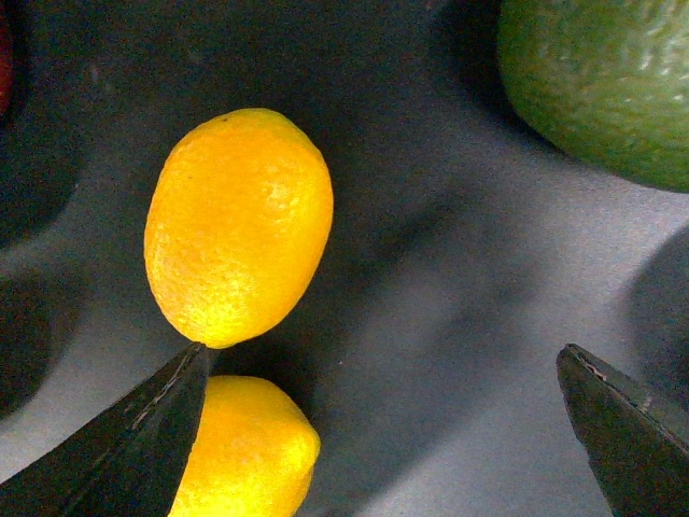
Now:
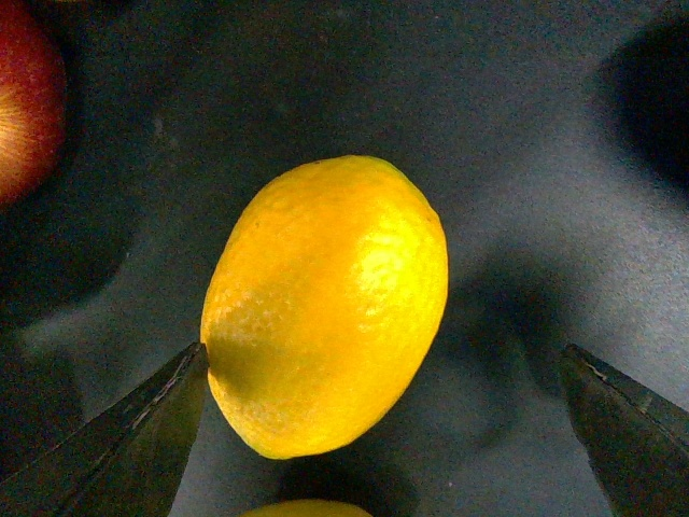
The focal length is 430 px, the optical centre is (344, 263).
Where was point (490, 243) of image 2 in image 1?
[361, 167]
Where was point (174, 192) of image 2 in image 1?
[111, 130]
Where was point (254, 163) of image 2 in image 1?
[175, 104]
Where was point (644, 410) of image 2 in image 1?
on the gripper
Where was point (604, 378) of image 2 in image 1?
on the gripper
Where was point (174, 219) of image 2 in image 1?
[113, 154]
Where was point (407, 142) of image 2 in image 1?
[294, 85]
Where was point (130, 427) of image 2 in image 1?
on the gripper
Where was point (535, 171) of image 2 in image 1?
[393, 107]
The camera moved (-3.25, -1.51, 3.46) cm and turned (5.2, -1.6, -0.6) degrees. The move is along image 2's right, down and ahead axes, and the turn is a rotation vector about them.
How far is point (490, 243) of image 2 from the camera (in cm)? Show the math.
In image 1: (361, 167)
Lens distortion: small
Without the rotation = (361, 167) rotated by (-5.2, 1.6, 0.6) degrees = (373, 207)
Disparity in x = 373 - 490 = -117 px
Pixels from centre = 373 - 344 = 29 px
Depth = (focal length × move right - pixels from centre × move ahead) / disparity = (430 × (-3.25) - 29 × 3.46) / (-117) = (-1397.5 - 100.34) / (-117) = -1497.84 / (-117) = 12.8 cm
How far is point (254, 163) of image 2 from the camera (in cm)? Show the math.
In image 1: (175, 104)
Lens distortion: small
Without the rotation = (175, 104) rotated by (-5.2, 1.6, 0.6) degrees = (195, 147)
Disparity in x = 195 - 254 = -59 px
Pixels from centre = 195 - 344 = -149 px
Depth = (focal length × move right - pixels from centre × move ahead) / disparity = (430 × (-3.25) - (-149) × 3.46) / (-59) = (-1397.5 - (-515.54)) / (-59) = -881.96 / (-59) = 14.9 cm
